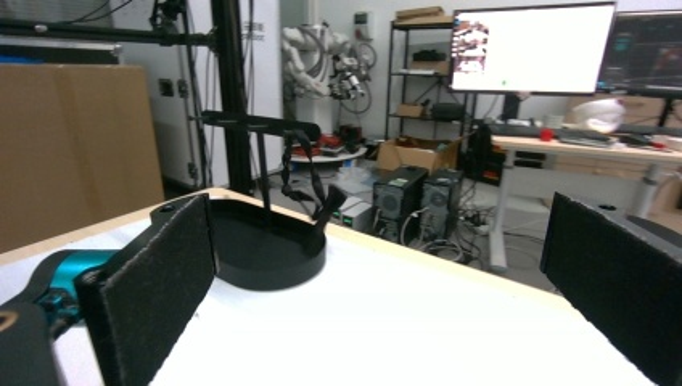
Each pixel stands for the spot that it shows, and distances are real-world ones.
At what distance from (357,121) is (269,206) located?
3.353 metres

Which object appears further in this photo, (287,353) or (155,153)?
(155,153)

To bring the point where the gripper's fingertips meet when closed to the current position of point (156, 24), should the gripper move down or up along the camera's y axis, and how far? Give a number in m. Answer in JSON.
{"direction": "up", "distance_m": 0.610}

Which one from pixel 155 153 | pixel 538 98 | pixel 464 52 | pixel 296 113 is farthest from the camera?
pixel 296 113

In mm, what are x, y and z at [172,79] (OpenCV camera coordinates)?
(-1028, -692, 2133)

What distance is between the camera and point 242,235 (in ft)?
1.881

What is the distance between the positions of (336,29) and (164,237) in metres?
4.006

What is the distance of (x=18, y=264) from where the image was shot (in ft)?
1.588

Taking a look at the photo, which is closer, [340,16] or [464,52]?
[464,52]

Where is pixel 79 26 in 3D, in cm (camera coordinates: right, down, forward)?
(-78.7, -50.1, 104.7)

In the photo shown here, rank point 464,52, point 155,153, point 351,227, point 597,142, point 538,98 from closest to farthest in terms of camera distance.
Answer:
1. point 597,142
2. point 464,52
3. point 351,227
4. point 155,153
5. point 538,98

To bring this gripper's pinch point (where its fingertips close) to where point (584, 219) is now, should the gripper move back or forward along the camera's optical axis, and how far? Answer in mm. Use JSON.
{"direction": "back", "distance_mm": 32}

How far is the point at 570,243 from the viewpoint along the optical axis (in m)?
0.085

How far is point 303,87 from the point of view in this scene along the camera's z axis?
3.015m

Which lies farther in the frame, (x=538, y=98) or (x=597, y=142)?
(x=538, y=98)

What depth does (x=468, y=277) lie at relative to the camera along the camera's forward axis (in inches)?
18.93

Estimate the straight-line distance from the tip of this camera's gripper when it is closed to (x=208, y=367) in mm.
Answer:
299

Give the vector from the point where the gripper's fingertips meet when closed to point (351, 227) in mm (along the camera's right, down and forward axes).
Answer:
(48, 178, 1735)

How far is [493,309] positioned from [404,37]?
11.086ft

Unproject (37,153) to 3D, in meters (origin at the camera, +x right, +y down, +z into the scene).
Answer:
(-1.376, -0.177, 1.576)

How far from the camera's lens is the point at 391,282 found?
46.4 centimetres

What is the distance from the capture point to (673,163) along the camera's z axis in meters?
1.168

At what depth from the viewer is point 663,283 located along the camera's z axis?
2.48 inches

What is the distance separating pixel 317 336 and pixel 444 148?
8.293 ft

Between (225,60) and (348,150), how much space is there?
1.975 meters

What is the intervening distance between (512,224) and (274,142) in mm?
1804

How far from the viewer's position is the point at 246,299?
0.423 m
